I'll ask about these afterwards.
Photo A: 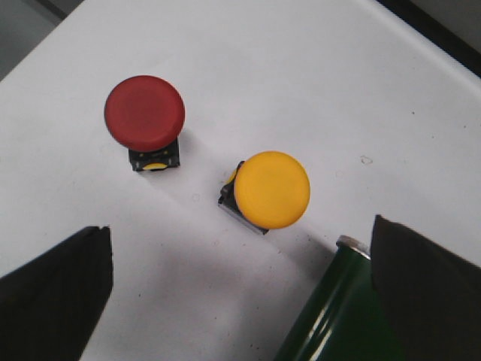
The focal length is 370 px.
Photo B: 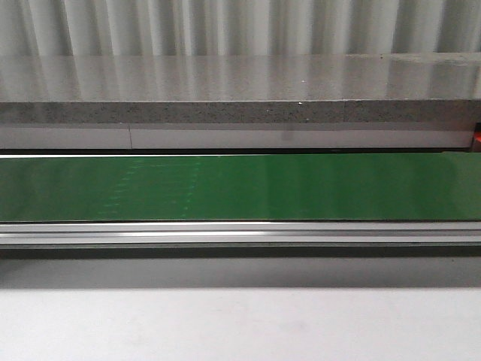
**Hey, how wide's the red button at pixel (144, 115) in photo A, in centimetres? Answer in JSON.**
{"result_cm": 3.8}

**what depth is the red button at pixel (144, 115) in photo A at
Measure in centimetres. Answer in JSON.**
{"result_cm": 18.1}

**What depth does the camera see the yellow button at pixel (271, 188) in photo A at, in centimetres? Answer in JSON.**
{"result_cm": 18.2}

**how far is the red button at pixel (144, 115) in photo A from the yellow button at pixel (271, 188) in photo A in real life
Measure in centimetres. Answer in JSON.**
{"result_cm": 7.2}

